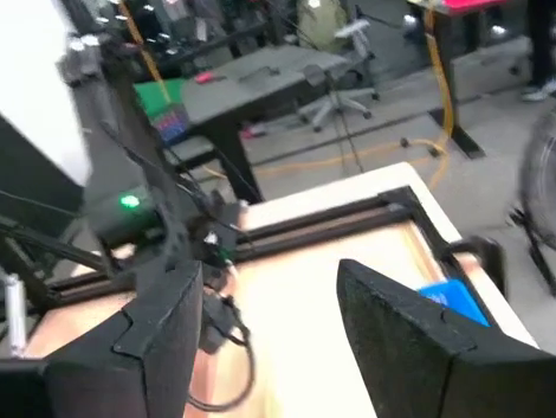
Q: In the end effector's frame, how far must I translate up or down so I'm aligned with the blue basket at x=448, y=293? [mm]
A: down by 179
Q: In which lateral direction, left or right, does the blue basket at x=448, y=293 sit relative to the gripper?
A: right
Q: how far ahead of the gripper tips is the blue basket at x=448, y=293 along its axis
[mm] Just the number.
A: 264
